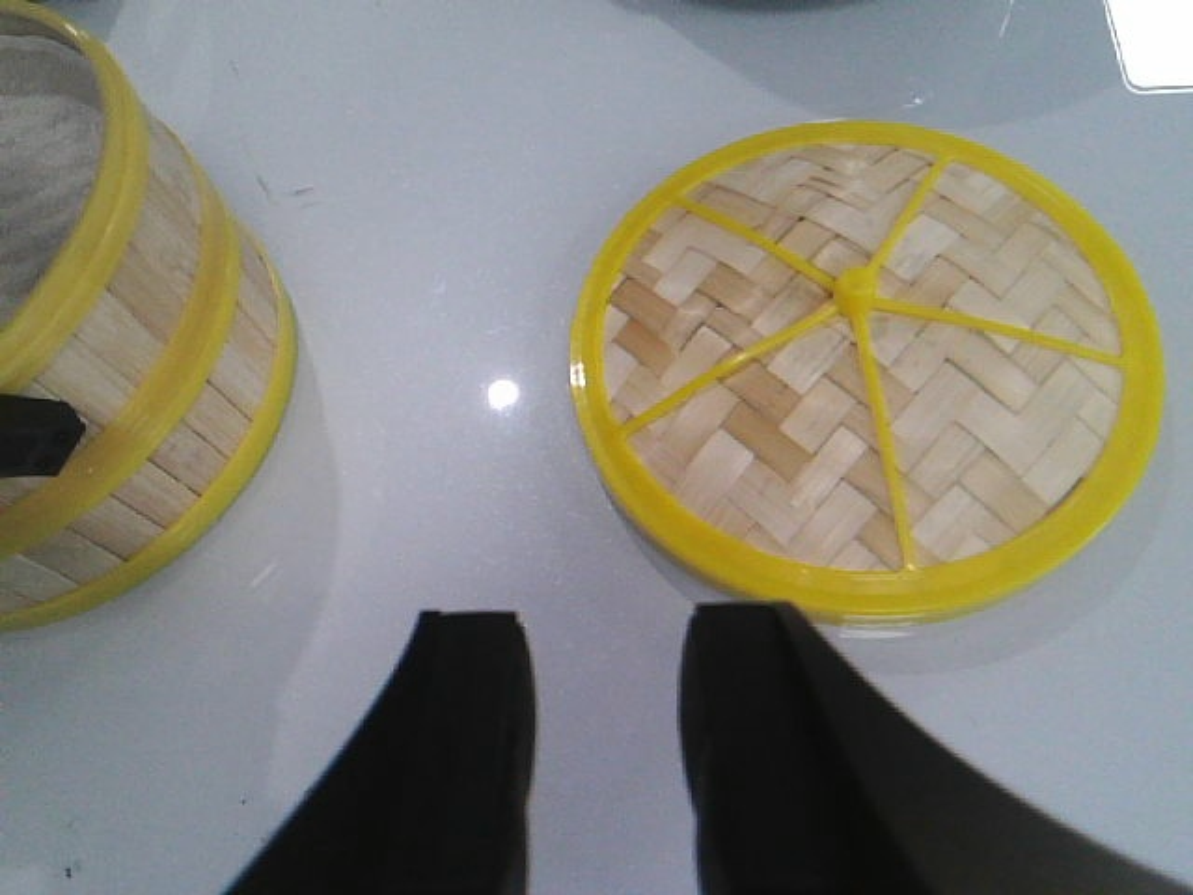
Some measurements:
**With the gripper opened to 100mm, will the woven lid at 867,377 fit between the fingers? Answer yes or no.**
No

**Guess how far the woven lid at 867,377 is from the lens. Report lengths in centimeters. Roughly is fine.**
33cm

